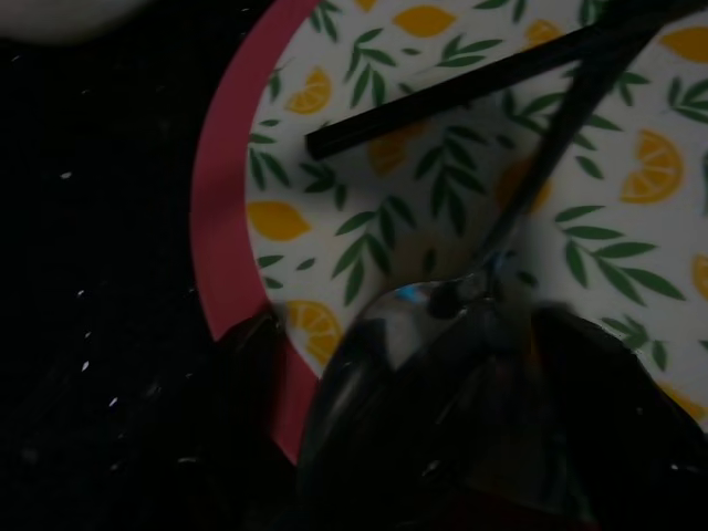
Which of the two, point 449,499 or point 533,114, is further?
point 533,114

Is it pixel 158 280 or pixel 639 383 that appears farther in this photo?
pixel 158 280

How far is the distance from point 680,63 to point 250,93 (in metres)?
0.116

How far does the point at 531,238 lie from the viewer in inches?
4.33

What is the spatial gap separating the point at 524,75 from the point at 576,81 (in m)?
0.014

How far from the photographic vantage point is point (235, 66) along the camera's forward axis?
0.130m

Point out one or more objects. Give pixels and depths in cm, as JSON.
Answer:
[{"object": "metal spoon", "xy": [443, 331], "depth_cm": 9.2}, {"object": "black chopstick", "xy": [466, 95], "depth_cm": 12.1}]

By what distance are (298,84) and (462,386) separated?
9.3cm

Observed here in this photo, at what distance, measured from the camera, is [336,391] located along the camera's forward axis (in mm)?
88

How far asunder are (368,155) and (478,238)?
37 millimetres

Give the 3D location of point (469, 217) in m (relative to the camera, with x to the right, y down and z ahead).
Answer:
(0.028, -0.012, 0.115)

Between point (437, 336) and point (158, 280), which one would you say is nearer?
point (437, 336)

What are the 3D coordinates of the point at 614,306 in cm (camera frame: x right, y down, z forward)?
(5.9, 1.0, 10.3)

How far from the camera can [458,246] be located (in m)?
0.114

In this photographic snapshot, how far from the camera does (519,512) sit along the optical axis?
0.281 feet

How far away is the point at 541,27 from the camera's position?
127mm

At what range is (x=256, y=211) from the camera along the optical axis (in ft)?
0.397

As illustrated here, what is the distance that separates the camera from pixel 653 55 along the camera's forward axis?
119mm
